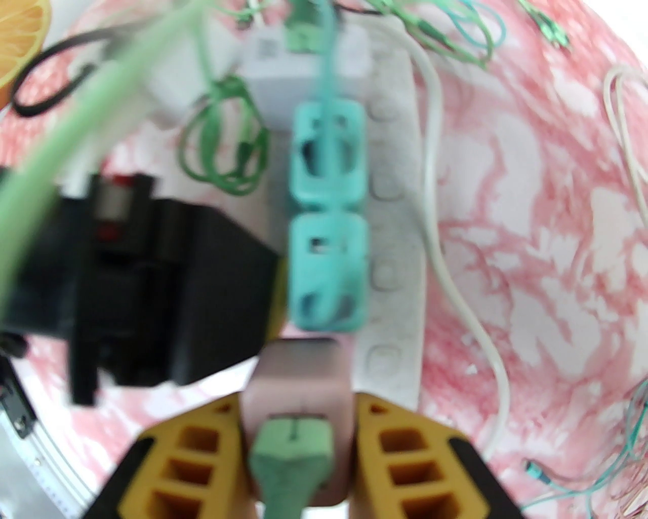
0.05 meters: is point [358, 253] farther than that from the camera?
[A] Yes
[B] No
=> [A] Yes
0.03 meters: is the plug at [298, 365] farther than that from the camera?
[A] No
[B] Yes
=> [B] Yes
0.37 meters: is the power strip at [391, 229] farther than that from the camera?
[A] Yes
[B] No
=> [B] No
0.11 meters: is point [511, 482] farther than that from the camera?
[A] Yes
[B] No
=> [A] Yes
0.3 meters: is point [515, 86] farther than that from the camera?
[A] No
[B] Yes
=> [A] No
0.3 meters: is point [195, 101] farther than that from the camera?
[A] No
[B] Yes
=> [A] No
